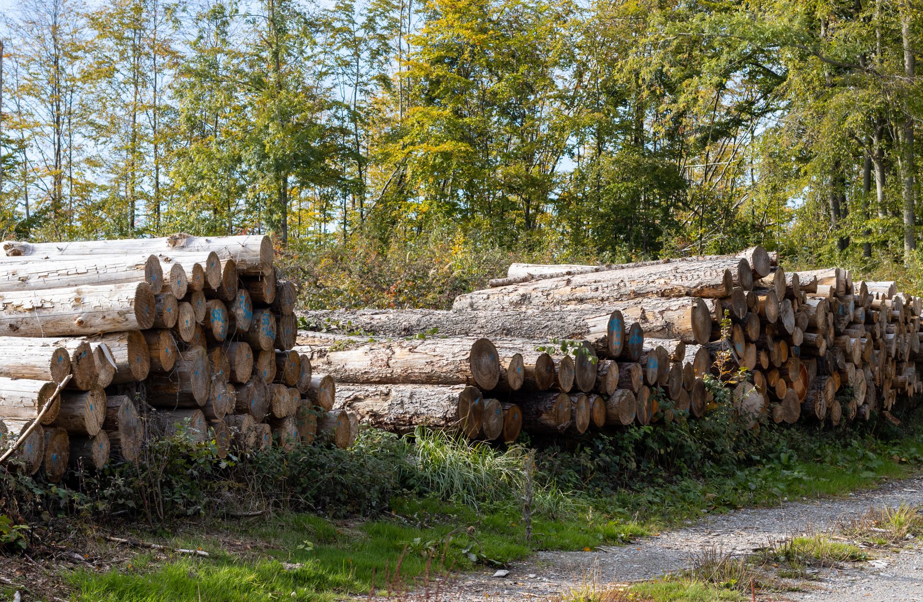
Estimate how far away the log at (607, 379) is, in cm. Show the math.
Opposite edges: (610, 359), (605, 395)
True size ~ 37.0 cm
Size in the image = sqrt((610 - 605)**2 + (395 - 359)**2) = 36 px
Focal length ~ 780 px
Depth = focal length * true size / size in the image = 780 * 37.0 / 36 = 801.7 cm
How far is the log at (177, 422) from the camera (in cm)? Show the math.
Opposite edges: (162, 424), (207, 424)
True size ~ 31.5 cm
Size in the image = 207 - 162 = 45 px
Depth = focal length * true size / size in the image = 780 * 31.5 / 45 = 546.0 cm
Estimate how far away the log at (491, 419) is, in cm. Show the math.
Opposite edges: (493, 398), (491, 440)
True size ~ 39.0 cm
Size in the image = sqrt((493 - 491)**2 + (440 - 398)**2) = 42 px
Depth = focal length * true size / size in the image = 780 * 39.0 / 42 = 724.3 cm
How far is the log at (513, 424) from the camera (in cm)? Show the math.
Opposite edges: (512, 403), (511, 441)
True size ~ 37.1 cm
Size in the image = sqrt((512 - 511)**2 + (441 - 403)**2) = 38 px
Depth = focal length * true size / size in the image = 780 * 37.1 / 38 = 761.5 cm
